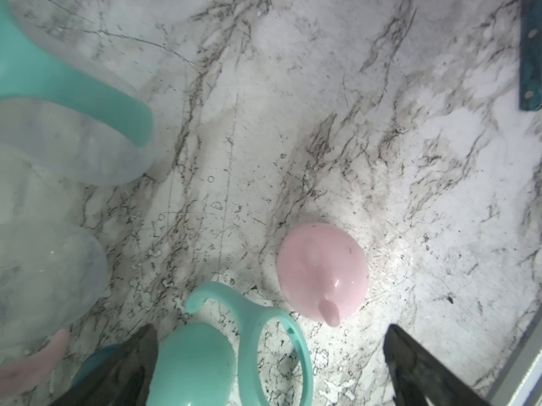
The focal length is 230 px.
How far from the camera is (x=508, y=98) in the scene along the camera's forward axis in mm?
187

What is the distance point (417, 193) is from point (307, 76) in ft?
0.412

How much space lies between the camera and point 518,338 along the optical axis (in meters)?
0.177

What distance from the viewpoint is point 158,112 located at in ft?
0.627

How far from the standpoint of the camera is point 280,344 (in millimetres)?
180

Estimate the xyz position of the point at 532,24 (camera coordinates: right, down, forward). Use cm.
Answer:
(20.7, -13.3, 18.7)

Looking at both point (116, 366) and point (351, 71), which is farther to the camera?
point (351, 71)

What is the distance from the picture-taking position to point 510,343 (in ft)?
0.581

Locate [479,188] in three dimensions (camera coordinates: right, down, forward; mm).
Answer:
(165, -11, 184)

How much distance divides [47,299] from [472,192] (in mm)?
357

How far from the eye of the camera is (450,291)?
180 mm

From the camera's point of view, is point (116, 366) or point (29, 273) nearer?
point (116, 366)

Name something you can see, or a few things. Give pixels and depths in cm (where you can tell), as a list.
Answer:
- pink cap (321, 270)
- table (390, 140): 18.7 cm
- mint handle (229, 296)

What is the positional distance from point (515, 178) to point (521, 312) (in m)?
0.098

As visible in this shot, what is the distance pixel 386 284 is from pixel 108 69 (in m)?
0.287

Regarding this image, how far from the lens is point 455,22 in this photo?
0.626 ft

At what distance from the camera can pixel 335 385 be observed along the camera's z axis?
0.177 m
